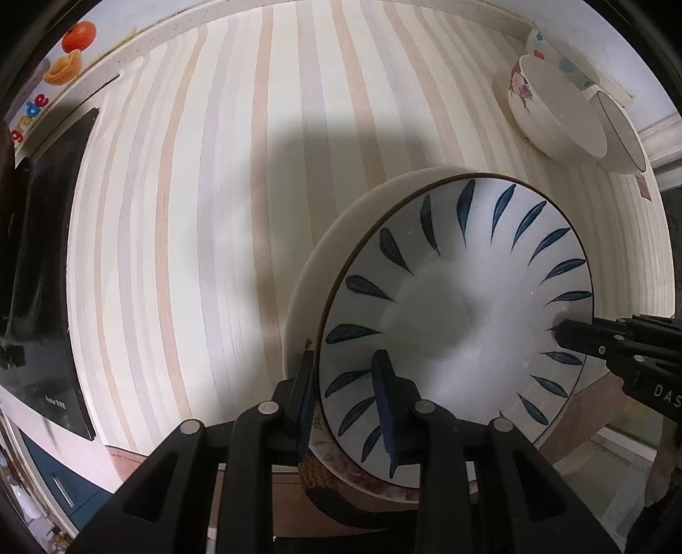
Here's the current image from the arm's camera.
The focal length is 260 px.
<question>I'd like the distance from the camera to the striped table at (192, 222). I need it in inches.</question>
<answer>5.9 inches</answer>
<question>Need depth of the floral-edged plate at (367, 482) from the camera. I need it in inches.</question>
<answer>4.2 inches</answer>
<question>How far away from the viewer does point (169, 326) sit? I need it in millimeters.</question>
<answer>148 millimeters</answer>
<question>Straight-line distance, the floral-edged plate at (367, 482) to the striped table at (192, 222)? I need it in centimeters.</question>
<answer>18.8 centimeters</answer>
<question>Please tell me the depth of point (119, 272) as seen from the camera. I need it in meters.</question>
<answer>0.148 meters</answer>
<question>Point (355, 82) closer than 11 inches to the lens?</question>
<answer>Yes</answer>
